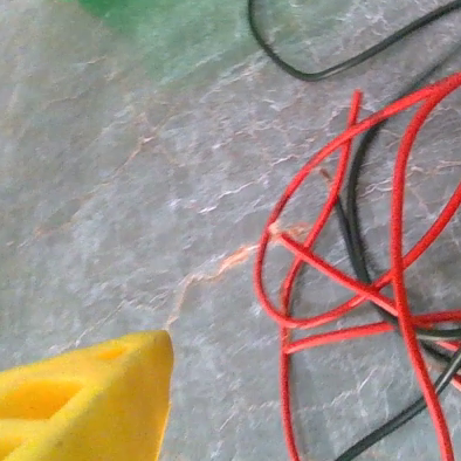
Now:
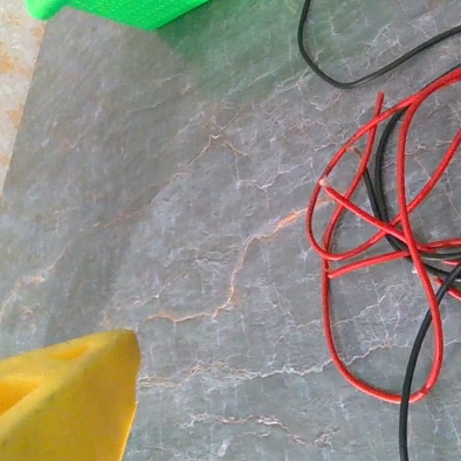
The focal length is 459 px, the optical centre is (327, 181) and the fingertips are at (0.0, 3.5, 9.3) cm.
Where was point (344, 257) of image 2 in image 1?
[309, 325]
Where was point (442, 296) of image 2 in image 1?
[448, 393]
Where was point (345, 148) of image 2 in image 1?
[309, 167]
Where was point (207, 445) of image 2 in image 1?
out of view
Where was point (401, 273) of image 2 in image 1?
[391, 350]
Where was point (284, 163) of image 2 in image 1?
[231, 179]
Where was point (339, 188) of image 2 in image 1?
[301, 224]
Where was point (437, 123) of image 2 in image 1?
[438, 135]
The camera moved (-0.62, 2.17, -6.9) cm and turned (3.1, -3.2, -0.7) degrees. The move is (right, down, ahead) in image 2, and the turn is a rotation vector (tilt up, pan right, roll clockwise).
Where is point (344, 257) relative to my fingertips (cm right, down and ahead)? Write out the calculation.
Same point in image 1: (309, 325)
Lens distortion: small
With the camera's turn undone = (309, 325) rotated by (-3.1, 3.2, 0.7) degrees = (333, 353)
Disparity in y = 353 - 257 = 96 px
Pixels from centre = 353 - 181 = 172 px
Depth = (focal length × move down - pixels from centre × move ahead) / disparity = (459 × 2.17 - 172 × (-6.9)) / 96 = (996.03 - (-1186.8)) / 96 = 2182.83 / 96 = 22.7 cm
Right of the camera = (x - centre x) × depth / focal length = (344 - 327) × 22.7 / 459 = 0.8 cm
Down from the camera = (y - centre y) × depth / focal length = (257 - 181) × 22.7 / 459 = 3.8 cm
From the fingertips = (right, down, depth) - fingertips = (0.8, 3.8, 22.7) - (0.0, 3.5, 9.3) = (0.8, 0.3, 13.4) cm
If I closed now, would that point be between the fingertips? no
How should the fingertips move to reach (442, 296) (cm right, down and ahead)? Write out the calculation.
Same point in image 1: (448, 393)
Lens distortion: small
With the camera's turn undone = (448, 393) rotated by (-3.1, 3.2, 0.7) degrees = (477, 430)
Disparity in y = 430 - 296 = 134 px
Pixels from centre = 430 - 181 = 249 px
Depth = (focal length × move down - pixels from centre × move ahead) / disparity = (459 × 2.17 - 249 × (-6.9)) / 134 = (996.03 - (-1718.1)) / 134 = 2714.13 / 134 = 20.3 cm
Right of the camera = (x - centre x) × depth / focal length = (442 - 327) × 20.3 / 459 = 5.1 cm
Down from the camera = (y - centre y) × depth / focal length = (296 - 181) × 20.3 / 459 = 5.1 cm
From the fingertips = (right, down, depth) - fingertips = (5.1, 5.1, 20.3) - (0.0, 3.5, 9.3) = (5.1, 1.6, 11.0) cm
If I closed now, would that point be between the fingertips? no
